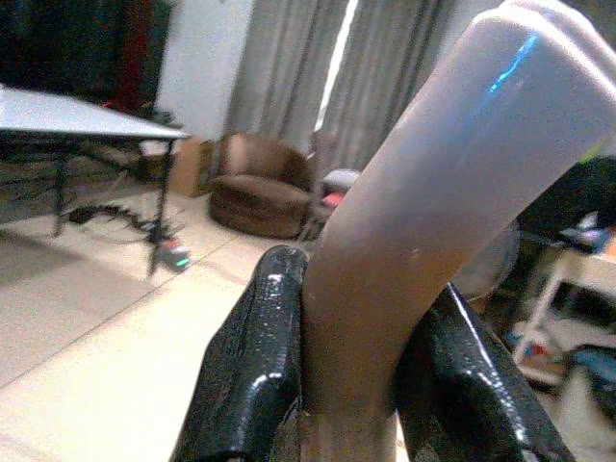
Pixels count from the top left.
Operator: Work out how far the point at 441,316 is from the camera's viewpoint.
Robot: roughly 2.5 inches
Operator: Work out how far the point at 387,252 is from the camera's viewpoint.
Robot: roughly 2.4 inches
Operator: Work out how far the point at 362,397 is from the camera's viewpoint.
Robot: roughly 2.8 inches
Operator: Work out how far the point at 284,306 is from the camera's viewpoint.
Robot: roughly 2.6 inches
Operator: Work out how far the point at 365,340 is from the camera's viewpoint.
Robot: roughly 2.6 inches
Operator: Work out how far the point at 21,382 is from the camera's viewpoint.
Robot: roughly 37.8 inches
